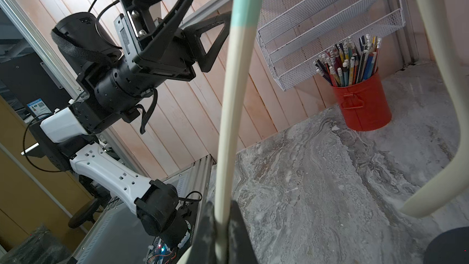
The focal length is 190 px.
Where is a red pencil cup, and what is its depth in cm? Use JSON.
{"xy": [362, 99], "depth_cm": 39.7}
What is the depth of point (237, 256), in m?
0.061
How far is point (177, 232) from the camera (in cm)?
41.6
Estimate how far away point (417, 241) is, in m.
0.240
